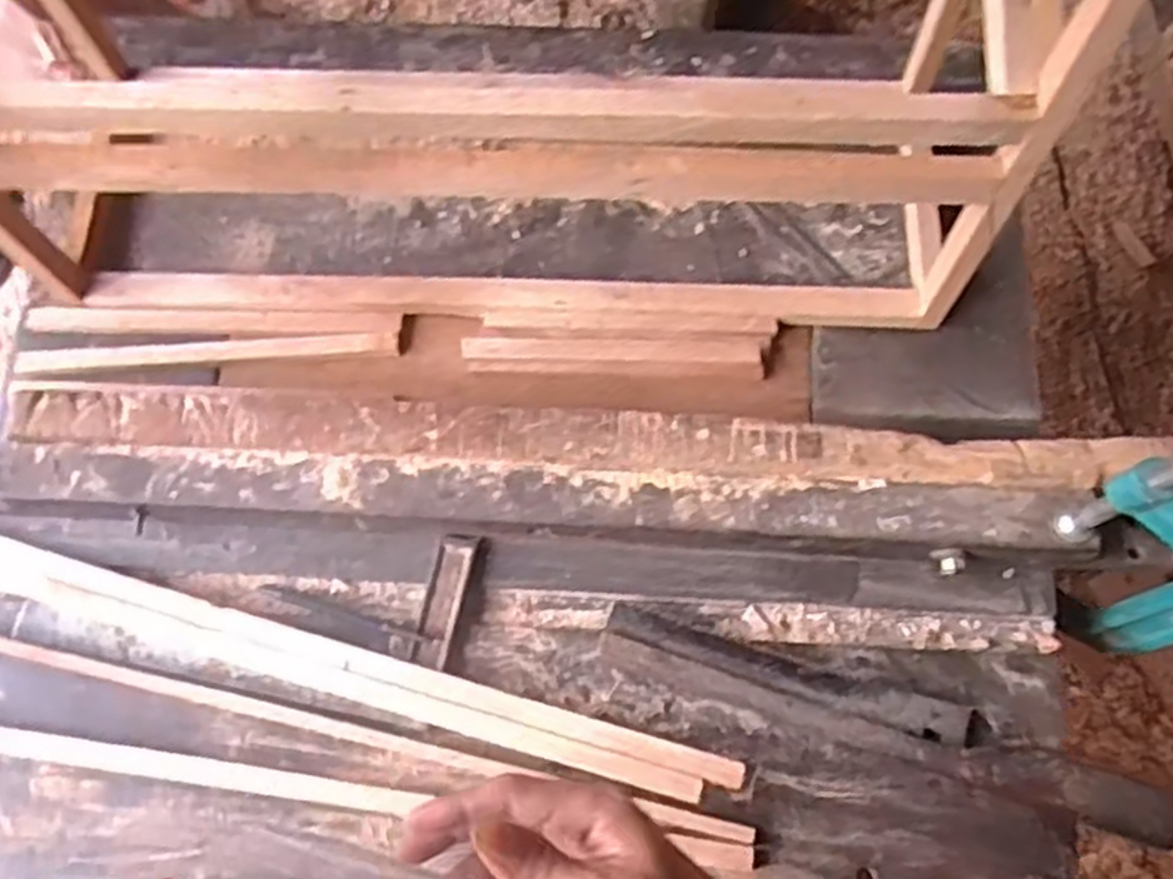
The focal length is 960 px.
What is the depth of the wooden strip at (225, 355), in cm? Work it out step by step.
Edges: (14, 365), (398, 341)
Real size ~ 29.1 cm
Size in the image = sqrt((398 - 14)**2 + (365 - 341)**2) = 385 px
Distance = focal length * real size / size in the image = 960 * 29.1 / 385 = 72.6 cm
